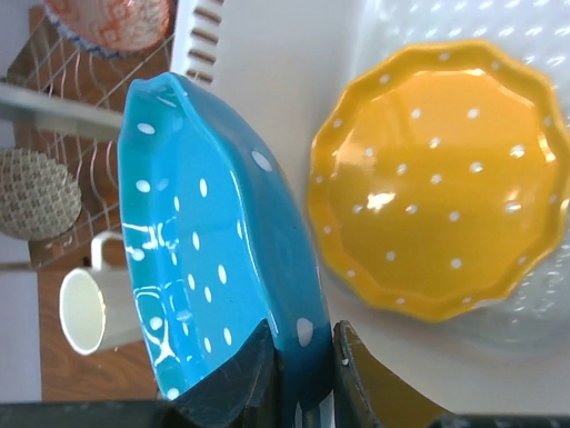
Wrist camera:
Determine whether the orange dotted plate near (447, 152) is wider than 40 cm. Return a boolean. False
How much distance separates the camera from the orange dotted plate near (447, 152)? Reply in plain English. The orange dotted plate near (447, 152) sits 31.3 cm from the camera.
